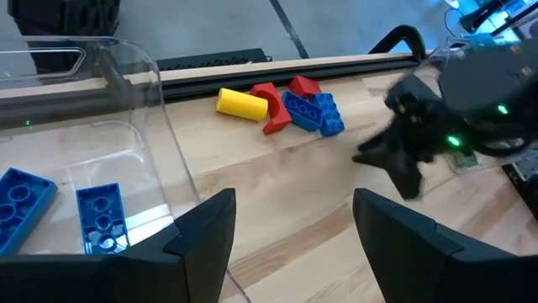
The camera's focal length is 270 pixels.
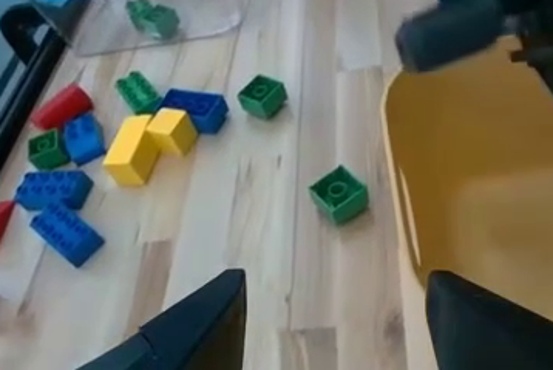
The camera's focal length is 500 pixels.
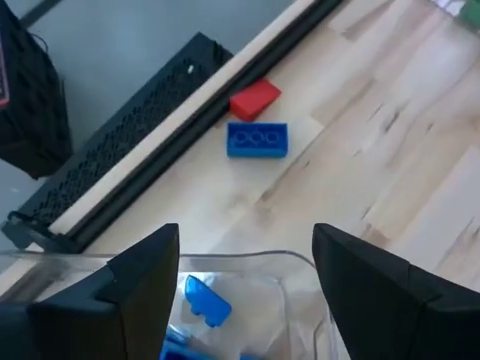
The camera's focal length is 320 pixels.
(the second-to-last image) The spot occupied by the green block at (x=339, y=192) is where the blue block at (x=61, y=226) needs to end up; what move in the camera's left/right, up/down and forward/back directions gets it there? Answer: Right: 22.9 cm, up: 2.7 cm, back: 4.4 cm
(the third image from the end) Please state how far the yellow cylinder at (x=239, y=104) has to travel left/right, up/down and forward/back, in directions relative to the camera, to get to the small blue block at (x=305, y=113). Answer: Right: 8.7 cm, down: 0.4 cm, forward: 4.6 cm
